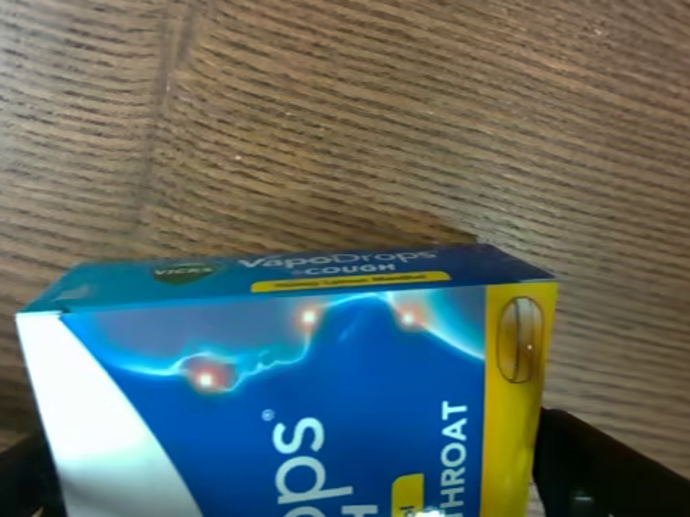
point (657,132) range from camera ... 10.3 centimeters.
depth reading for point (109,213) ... 8.8 centimeters.
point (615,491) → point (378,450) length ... 3.6 centimeters.
